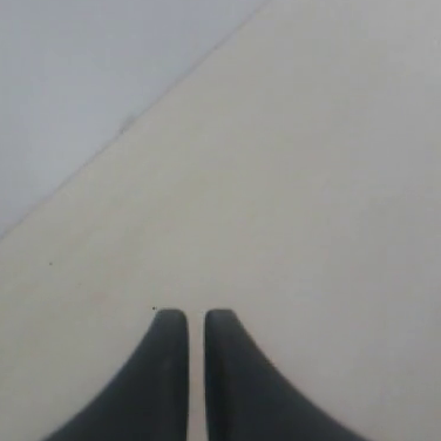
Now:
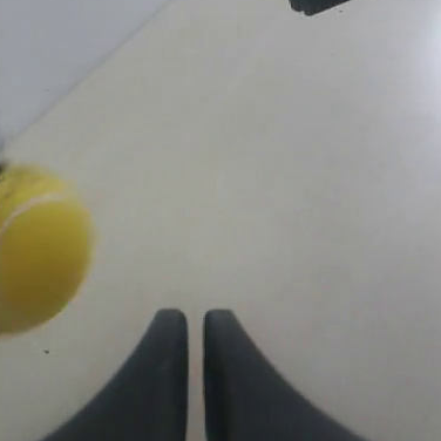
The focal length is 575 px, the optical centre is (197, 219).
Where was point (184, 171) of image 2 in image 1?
[283, 160]
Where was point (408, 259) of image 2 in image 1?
out of view
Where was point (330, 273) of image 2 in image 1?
[410, 266]
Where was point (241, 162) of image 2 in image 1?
[337, 153]
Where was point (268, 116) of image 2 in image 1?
[369, 109]
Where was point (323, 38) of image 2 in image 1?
[436, 28]
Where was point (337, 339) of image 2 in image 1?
[408, 327]
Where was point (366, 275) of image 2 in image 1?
out of view
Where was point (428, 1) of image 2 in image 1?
out of view
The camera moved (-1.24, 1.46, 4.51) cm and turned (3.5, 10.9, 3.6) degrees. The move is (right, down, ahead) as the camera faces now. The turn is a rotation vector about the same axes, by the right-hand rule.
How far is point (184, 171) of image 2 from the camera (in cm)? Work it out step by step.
Same point in image 1: (283, 160)
Lens distortion: small
Without the rotation = (283, 160) rotated by (-3.5, -10.9, -3.6) degrees = (170, 194)
Disparity in y = 194 - 171 = 23 px
Pixels from centre = 194 - 219 = -25 px
Depth = (focal length * move down - pixels from centre * move ahead) / disparity = (575 * 1.46 - (-25) * 4.51) / 23 = (839.5 - (-112.75)) / 23 = 952.25 / 23 = 41.4 cm
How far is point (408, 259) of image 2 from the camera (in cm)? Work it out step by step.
Same point in image 1: out of view, so can't triangulate
Estimated depth ~ 33.7 cm
